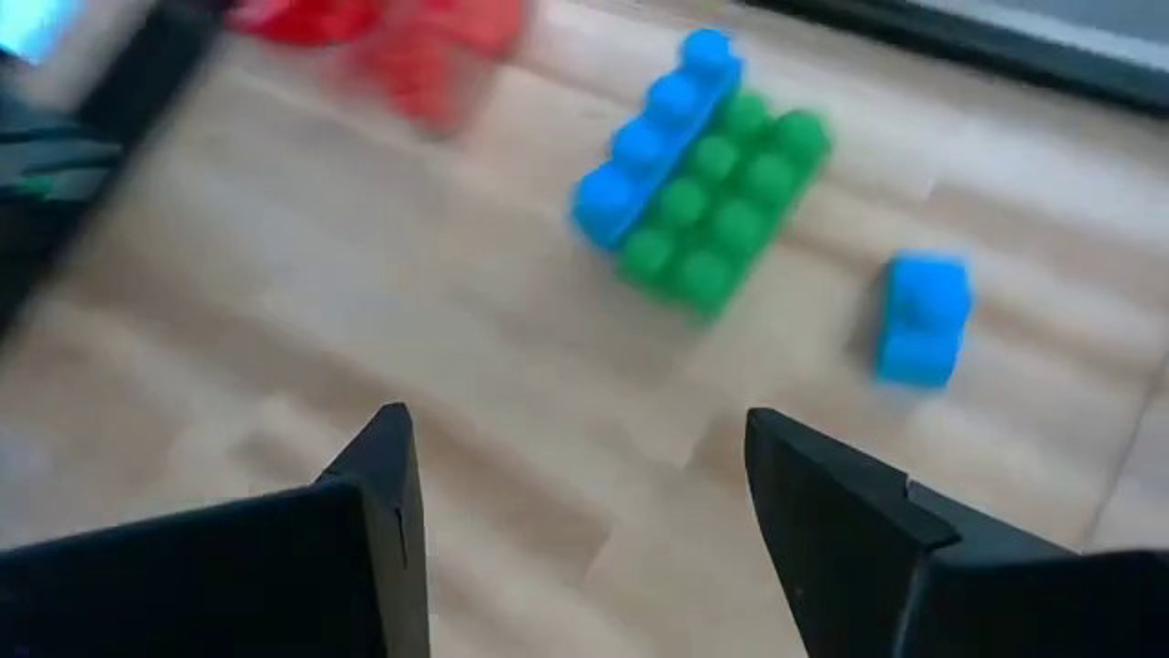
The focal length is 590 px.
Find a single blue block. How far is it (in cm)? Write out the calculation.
Location: (923, 318)
Edges: (913, 385), (932, 255)
Size in the image = √((932 − 913)² + (385 − 255)²) = 131 px
Actual size ≈ 6.2 cm
Depth = focal length × actual size ÷ size in the image = 590 × 6.2 ÷ 131 = 27.9 cm
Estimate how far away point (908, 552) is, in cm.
6.1
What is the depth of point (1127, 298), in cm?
29.3
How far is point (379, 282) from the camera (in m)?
0.383
